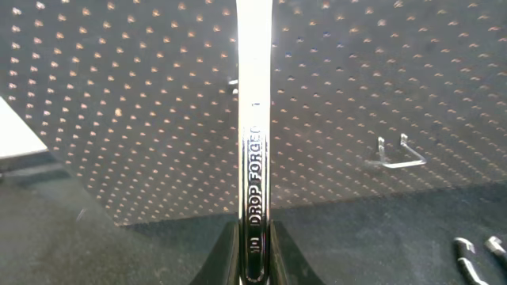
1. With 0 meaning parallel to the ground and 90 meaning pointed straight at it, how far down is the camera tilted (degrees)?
47
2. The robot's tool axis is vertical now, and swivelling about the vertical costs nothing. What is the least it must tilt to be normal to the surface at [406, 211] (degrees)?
0
